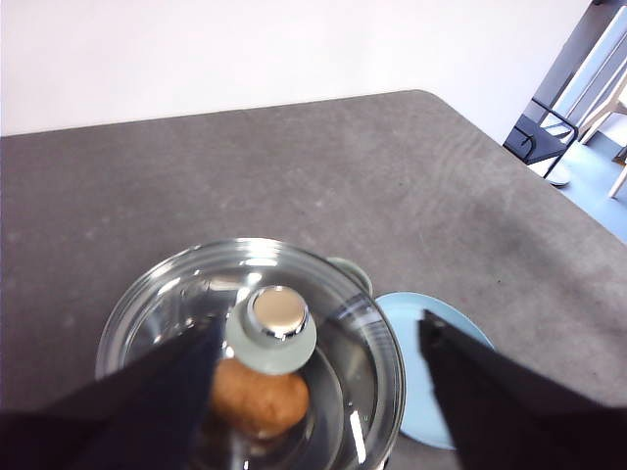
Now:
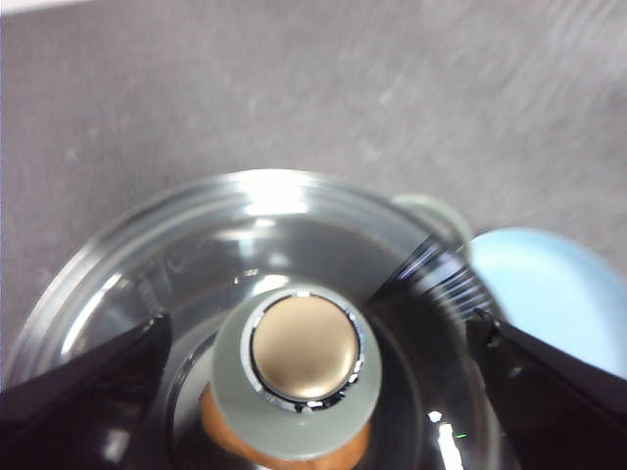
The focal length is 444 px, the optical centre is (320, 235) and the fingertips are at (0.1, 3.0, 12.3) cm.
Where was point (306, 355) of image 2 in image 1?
[280, 313]
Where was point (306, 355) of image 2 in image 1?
[280, 313]
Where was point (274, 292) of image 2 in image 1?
[262, 288]
